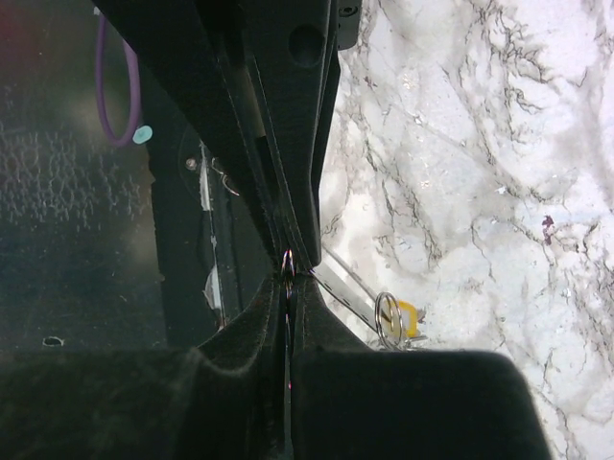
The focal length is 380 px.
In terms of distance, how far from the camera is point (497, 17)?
330mm

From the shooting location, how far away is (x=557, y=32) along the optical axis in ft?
1.05

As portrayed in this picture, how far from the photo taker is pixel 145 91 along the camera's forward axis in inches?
15.30

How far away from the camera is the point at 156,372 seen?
3.2cm

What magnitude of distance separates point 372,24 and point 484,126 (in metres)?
0.14

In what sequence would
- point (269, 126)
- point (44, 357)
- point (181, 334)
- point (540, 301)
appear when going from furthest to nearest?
point (181, 334)
point (540, 301)
point (269, 126)
point (44, 357)

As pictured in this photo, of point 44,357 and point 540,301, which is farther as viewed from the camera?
point 540,301

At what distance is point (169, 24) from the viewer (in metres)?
0.08

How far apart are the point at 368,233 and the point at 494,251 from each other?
0.11 m

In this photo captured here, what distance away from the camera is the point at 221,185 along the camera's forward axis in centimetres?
37.1

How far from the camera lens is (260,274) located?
0.36m

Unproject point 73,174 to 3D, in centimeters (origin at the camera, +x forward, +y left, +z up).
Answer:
(40.2, 25.6, 6.3)

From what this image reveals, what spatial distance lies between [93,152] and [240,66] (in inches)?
14.96

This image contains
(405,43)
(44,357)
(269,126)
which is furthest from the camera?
(405,43)

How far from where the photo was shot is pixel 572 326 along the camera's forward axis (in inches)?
12.27

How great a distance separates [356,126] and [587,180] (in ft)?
0.66

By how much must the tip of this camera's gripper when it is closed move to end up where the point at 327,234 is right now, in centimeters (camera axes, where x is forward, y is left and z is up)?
(20.3, -2.2, 1.8)

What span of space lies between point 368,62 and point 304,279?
0.29 metres

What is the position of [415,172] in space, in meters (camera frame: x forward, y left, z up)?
(0.339, -0.096, 0.055)

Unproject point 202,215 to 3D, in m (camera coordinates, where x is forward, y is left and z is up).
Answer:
(0.373, 0.106, 0.018)

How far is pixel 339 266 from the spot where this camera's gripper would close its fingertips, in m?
0.20

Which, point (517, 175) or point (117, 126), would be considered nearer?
point (517, 175)

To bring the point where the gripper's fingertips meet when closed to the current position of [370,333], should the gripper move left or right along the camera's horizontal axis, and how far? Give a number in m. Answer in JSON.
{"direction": "right", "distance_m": 0.061}

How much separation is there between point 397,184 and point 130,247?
275mm

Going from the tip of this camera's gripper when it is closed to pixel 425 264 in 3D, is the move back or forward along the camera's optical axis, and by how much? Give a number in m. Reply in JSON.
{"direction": "forward", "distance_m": 0.186}

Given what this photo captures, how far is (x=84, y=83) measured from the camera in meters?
0.40

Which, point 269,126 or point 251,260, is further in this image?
point 251,260
